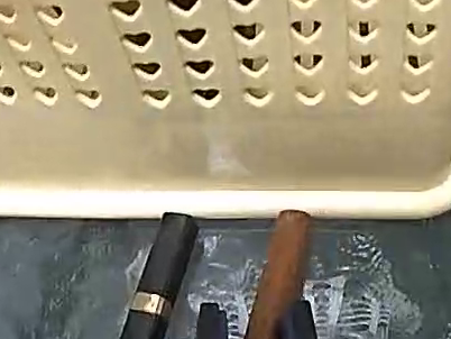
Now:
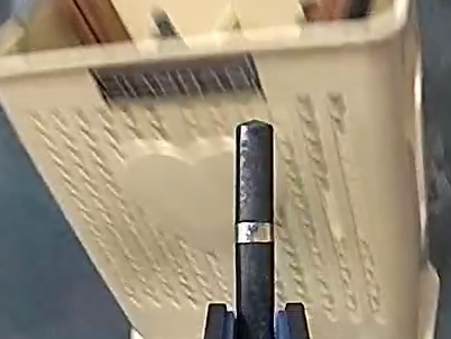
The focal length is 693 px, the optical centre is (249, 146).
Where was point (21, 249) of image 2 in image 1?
out of view
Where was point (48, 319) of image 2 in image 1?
out of view
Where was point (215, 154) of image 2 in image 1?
out of view
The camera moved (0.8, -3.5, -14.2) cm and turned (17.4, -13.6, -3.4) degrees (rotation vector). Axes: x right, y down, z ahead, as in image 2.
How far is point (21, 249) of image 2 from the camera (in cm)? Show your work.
Same point in image 1: out of view, so can't triangulate
Estimated depth ≈ 39.6 cm
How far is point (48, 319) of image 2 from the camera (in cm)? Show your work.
Same point in image 1: out of view, so can't triangulate
Estimated depth ≈ 34.1 cm
